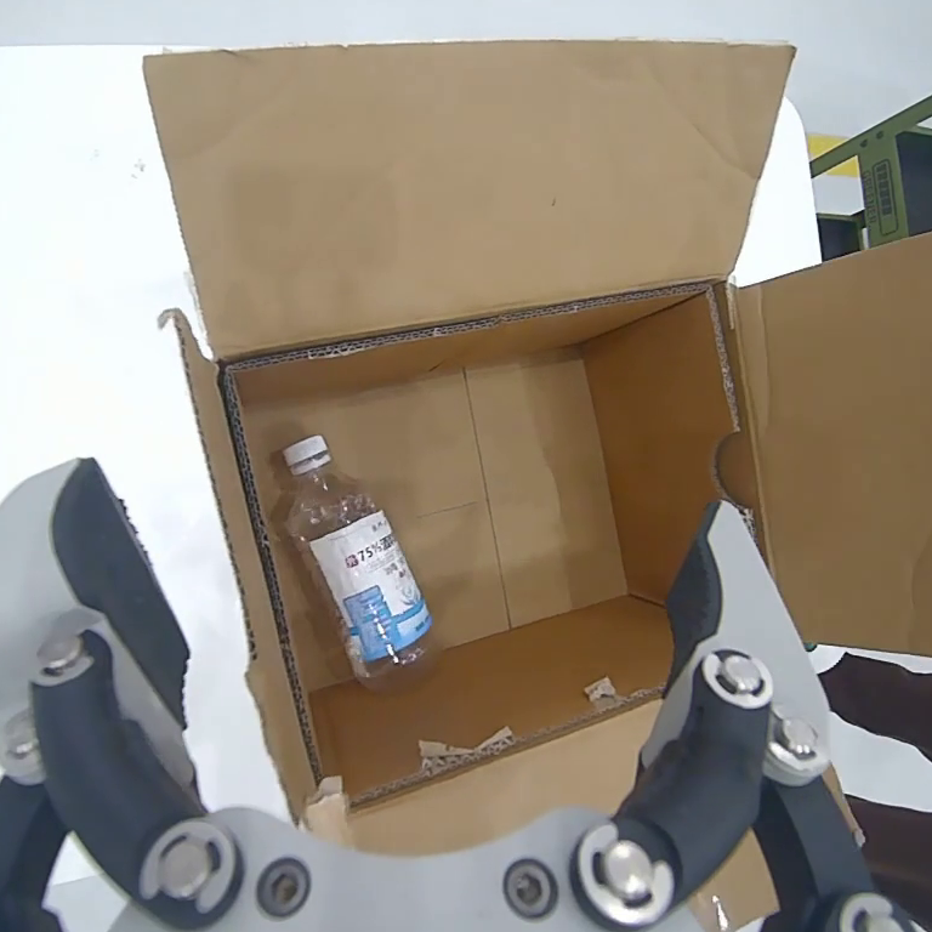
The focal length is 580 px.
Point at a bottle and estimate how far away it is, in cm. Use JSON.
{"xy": [340, 528], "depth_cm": 38.7}
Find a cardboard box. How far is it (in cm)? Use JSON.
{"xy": [464, 261], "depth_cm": 28.4}
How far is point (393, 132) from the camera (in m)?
0.242
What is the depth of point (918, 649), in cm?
30.1
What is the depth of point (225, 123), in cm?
22.1
